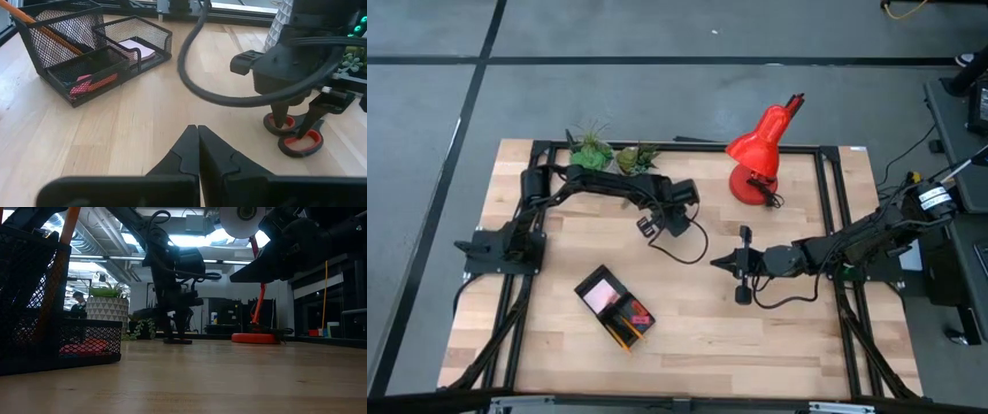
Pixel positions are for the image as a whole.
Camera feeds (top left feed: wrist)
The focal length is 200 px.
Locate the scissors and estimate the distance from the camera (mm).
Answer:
(299,153), 257 mm

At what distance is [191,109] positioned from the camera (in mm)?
301

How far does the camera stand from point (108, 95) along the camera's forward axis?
0.30m

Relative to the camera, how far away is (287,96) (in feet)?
0.59

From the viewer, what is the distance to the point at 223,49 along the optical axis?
17.96 inches

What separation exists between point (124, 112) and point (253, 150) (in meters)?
0.18

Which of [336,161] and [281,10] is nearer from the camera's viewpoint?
[336,161]

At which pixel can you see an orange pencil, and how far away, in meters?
(43, 29), 0.247 meters

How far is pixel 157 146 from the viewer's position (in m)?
0.24

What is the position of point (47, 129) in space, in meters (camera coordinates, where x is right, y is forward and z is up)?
(-0.168, 0.242, -0.031)

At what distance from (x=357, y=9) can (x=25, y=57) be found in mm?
464

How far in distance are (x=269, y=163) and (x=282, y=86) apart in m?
0.10

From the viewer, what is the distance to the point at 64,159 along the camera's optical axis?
216 millimetres

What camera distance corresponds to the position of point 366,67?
0.33m

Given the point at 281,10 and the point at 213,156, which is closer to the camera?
the point at 213,156

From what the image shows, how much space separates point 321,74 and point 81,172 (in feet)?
0.83

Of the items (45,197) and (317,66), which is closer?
(45,197)

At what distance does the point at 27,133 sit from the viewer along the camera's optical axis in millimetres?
233

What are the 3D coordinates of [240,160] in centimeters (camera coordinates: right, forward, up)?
(1.9, 6.7, -1.9)
